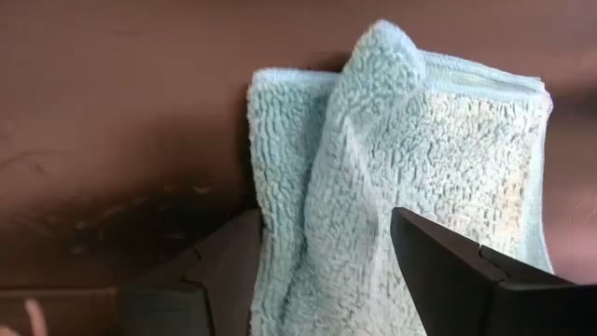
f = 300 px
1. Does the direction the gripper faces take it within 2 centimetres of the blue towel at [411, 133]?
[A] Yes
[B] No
[B] No
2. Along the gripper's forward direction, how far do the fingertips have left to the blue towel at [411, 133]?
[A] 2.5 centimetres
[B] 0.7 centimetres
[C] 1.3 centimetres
[A] 2.5 centimetres
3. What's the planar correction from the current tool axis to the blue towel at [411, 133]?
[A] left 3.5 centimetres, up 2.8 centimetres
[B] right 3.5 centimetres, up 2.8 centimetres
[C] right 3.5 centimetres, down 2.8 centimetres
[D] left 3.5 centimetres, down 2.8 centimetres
[B] right 3.5 centimetres, up 2.8 centimetres
